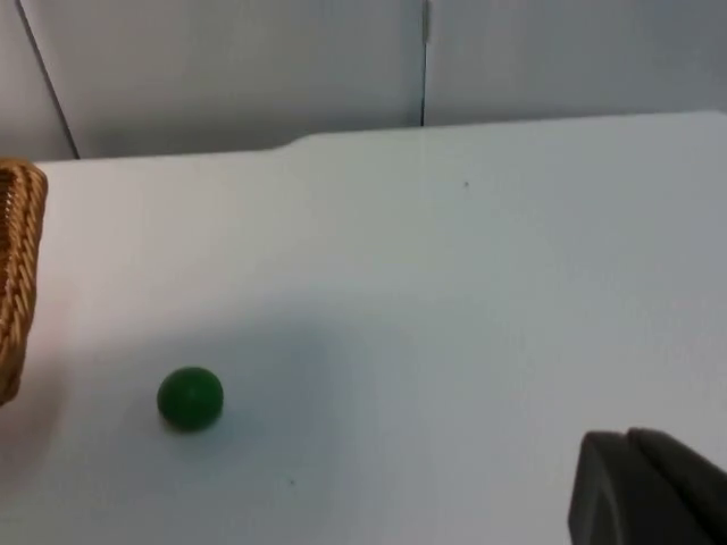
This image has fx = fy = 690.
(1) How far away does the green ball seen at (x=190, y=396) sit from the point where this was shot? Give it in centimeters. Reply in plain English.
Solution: The estimated depth of the green ball seen at (x=190, y=396) from the camera is 46 centimeters.
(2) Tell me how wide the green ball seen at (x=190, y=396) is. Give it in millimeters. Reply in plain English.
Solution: The width across the green ball seen at (x=190, y=396) works out to 42 millimeters.
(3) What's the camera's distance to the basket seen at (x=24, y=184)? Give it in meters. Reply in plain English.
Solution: The basket seen at (x=24, y=184) sits 0.44 meters from the camera.
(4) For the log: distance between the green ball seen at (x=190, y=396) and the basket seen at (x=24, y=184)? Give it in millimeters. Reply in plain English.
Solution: The real-world distance between the green ball seen at (x=190, y=396) and the basket seen at (x=24, y=184) is approximately 171 millimeters.
